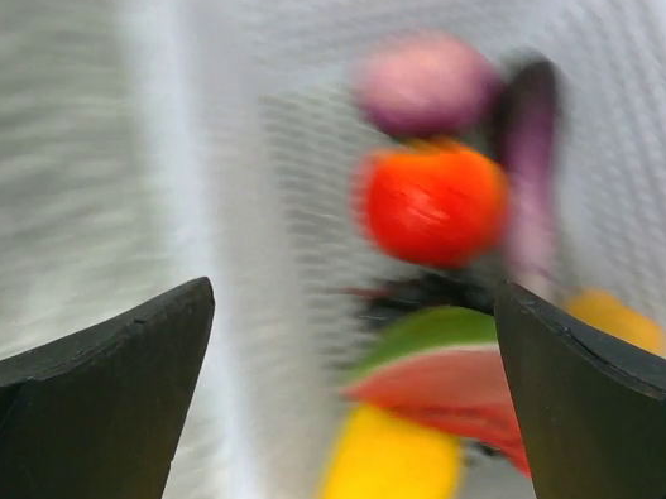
the orange-red fruit near x=434, y=200 or the point at x=106, y=66 nearer to camera
Answer:
orange-red fruit near x=434, y=200
State how much farther from the camera the purple onion near x=425, y=84 is than the watermelon slice near x=441, y=379. Use centimeters. Number only.
Answer:
3.6
depth of the eggplant near x=530, y=140
Use centimeters. Number only.
Answer:
27.5
Is the distance from the camera to the point at x=528, y=308 greater than the distance to the point at x=307, y=345?
Answer:
No
I'd like the distance from the camera to the point at x=46, y=353. Use centimeters. Number only.
Answer:
9.5
